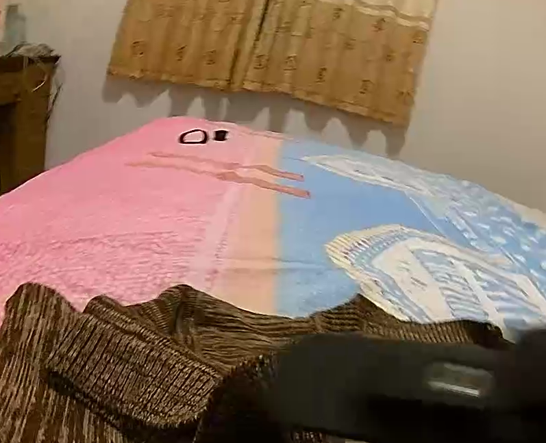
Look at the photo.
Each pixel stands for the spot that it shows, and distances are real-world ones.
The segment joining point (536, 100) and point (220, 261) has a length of 2160 millimetres.
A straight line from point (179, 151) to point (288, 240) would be 390 millimetres long.
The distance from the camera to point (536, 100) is 1834 millimetres.
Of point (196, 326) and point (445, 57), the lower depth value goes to point (196, 326).
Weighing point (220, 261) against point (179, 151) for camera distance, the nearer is point (220, 261).
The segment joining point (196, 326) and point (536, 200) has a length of 2334 millimetres.
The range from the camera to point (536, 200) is 2018 millimetres.
